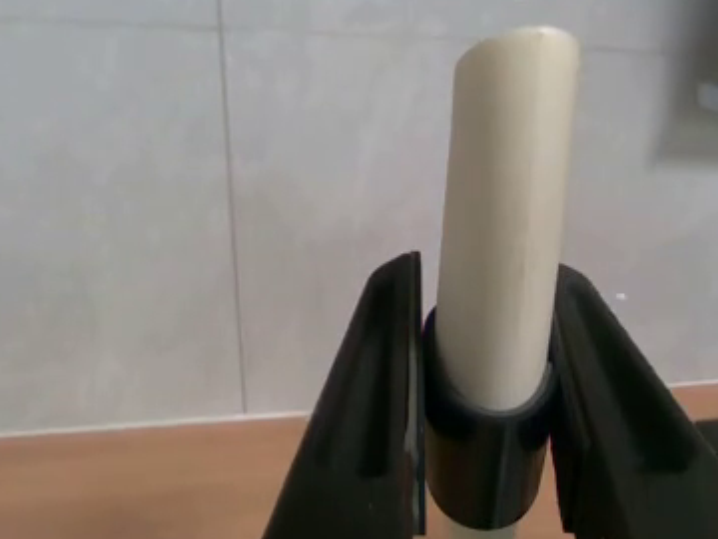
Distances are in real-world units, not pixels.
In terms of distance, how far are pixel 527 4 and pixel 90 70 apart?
0.399 m

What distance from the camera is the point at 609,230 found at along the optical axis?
75.4 cm

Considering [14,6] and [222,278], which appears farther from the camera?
[222,278]

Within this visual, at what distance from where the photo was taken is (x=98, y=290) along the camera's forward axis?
27.21 inches

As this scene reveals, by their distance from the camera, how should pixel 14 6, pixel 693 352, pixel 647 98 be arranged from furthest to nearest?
1. pixel 693 352
2. pixel 647 98
3. pixel 14 6

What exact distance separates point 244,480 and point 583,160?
0.487 metres

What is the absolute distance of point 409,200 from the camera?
0.698 metres

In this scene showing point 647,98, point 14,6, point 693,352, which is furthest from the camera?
point 693,352

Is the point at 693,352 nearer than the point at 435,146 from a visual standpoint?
No

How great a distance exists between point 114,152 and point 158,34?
11.4 cm

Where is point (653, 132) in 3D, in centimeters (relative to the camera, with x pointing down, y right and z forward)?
(-15.2, 32.6, 70.8)

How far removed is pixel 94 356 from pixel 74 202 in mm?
172

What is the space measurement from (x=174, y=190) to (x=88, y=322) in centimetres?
17.0

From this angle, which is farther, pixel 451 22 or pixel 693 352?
pixel 693 352

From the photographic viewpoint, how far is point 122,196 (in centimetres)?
65.2

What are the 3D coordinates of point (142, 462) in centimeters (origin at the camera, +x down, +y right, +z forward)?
(19.0, -21.2, 66.3)

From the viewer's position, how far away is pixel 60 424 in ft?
2.457

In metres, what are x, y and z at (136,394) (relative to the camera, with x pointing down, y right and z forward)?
(0.139, -0.245, 0.752)

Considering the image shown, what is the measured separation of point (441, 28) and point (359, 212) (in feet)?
0.641

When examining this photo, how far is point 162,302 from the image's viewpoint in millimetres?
707

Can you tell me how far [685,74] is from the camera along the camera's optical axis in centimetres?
68.4

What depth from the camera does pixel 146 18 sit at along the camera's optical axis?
1.940ft

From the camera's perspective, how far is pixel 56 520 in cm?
59.0
